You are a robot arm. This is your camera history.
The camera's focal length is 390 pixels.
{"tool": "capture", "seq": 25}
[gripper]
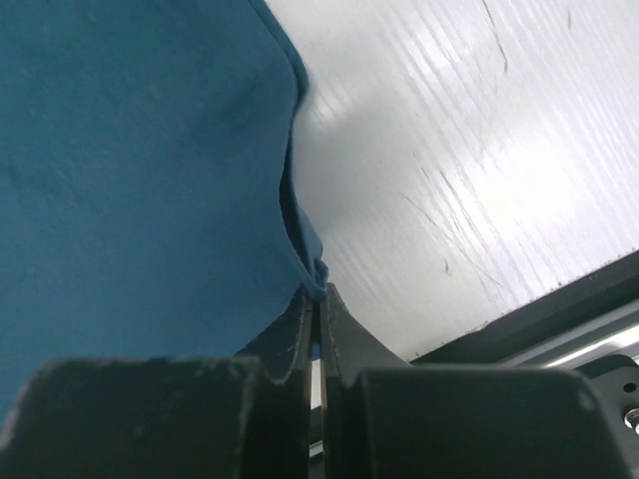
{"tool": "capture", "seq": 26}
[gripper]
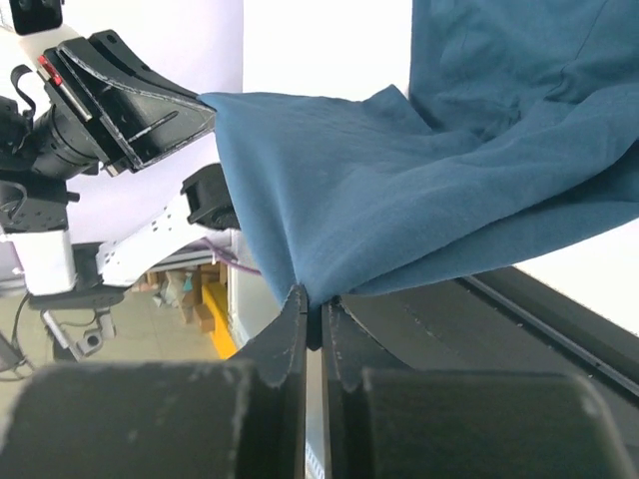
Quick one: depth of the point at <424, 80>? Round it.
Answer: 33 cm.
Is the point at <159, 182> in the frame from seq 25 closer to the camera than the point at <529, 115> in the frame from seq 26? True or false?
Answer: True.
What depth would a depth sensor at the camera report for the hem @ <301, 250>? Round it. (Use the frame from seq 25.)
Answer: 20 cm.
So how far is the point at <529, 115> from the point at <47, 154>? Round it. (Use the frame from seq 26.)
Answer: 38 cm.
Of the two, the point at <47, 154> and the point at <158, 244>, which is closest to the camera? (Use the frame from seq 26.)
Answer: The point at <47, 154>.
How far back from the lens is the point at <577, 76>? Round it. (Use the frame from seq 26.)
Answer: 23 cm.
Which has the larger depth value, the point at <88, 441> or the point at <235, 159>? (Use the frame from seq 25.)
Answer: The point at <235, 159>.
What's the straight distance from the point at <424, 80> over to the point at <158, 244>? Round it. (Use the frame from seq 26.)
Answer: 40 cm.
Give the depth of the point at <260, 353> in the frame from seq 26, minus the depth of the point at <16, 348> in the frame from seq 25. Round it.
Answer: -17 cm.
